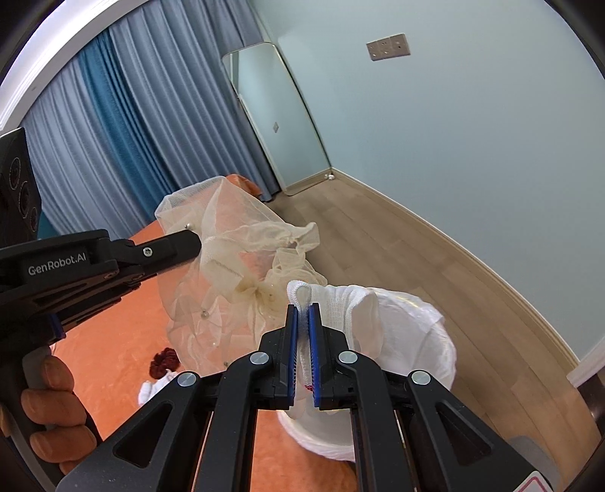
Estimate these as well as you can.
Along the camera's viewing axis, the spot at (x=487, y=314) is 67.6 cm out.
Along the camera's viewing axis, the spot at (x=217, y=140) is 166.2 cm out.
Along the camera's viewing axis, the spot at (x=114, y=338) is 56.4 cm out.
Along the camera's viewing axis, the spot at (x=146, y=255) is 9.9 cm out.
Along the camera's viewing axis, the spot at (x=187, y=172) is 171.5 cm out.
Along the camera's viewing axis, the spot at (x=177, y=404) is 5.2 cm out.
